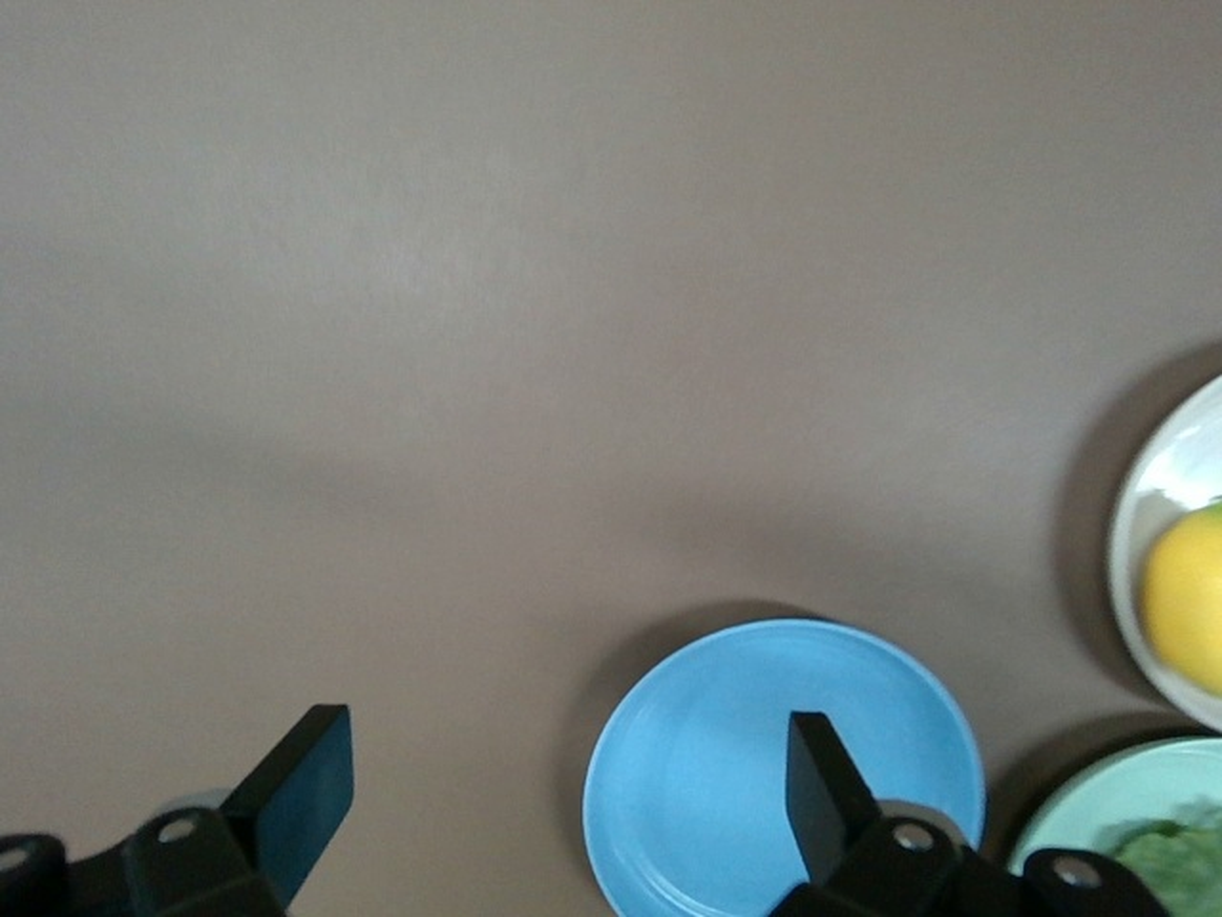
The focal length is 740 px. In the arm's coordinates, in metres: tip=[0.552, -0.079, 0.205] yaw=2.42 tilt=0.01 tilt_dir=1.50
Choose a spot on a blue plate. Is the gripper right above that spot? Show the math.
Blue plate: at (690, 835)
Where the gripper would land: (595, 550)
Offset right in the picture ≈ 0.047 m
Offset up in the picture ≈ -0.153 m
Picture right, in the arm's axes = (cos(yaw), sin(yaw)) = (cos(2.42), sin(2.42)) = (-0.751, 0.661)
Picture up, in the arm's axes = (-sin(yaw), cos(yaw)) = (-0.661, -0.751)
Move = offset right × picture right + offset up × picture up = 0.047 × (-0.751, 0.661) + (-0.153) × (-0.661, -0.751) = (0.066, 0.146) m
Target = tip + move = (0.552, -0.079) + (0.066, 0.146) = (0.618, 0.067) m
Distance to move = √(0.066² + 0.146²) = 0.160 m
Lined up (within 0.02 m)? 0.160 ≥ 0.02, so no
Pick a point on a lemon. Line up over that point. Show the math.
Lemon: at (1180, 591)
Where the gripper would land: (595, 550)
Offset right in the picture ≈ 0.272 m
Offset up in the picture ≈ -0.016 m
Picture right, in the arm's axes = (cos(yaw), sin(yaw)) = (cos(2.42), sin(2.42)) = (-0.751, 0.661)
Picture up, in the arm's axes = (-sin(yaw), cos(yaw)) = (-0.661, -0.751)
Move = offset right × picture right + offset up × picture up = 0.272 × (-0.751, 0.661) + (-0.016) × (-0.661, -0.751) = (-0.194, 0.192) m
Target = tip + move = (0.552, -0.079) + (-0.194, 0.192) = (0.358, 0.113) m
Distance to move = √((-0.194)² + 0.192²) = 0.273 m
Lined up before the move (within 0.02 m)? 0.273 ≥ 0.02, so no
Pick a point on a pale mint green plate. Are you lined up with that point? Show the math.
Pale mint green plate: at (1169, 778)
Where the gripper would land: (595, 550)
Offset right in the picture ≈ 0.294 m
Offset up in the picture ≈ -0.122 m
Picture right, in the arm's axes = (cos(yaw), sin(yaw)) = (cos(2.42), sin(2.42)) = (-0.751, 0.661)
Picture up, in the arm's axes = (-sin(yaw), cos(yaw)) = (-0.661, -0.751)
Move = offset right × picture right + offset up × picture up = 0.294 × (-0.751, 0.661) + (-0.122) × (-0.661, -0.751) = (-0.140, 0.286) m
Target = tip + move = (0.552, -0.079) + (-0.140, 0.286) = (0.412, 0.207) m
Distance to move = √((-0.140)² + 0.286²) = 0.318 m
Lined up (within 0.02 m)? 0.318 ≥ 0.02, so no
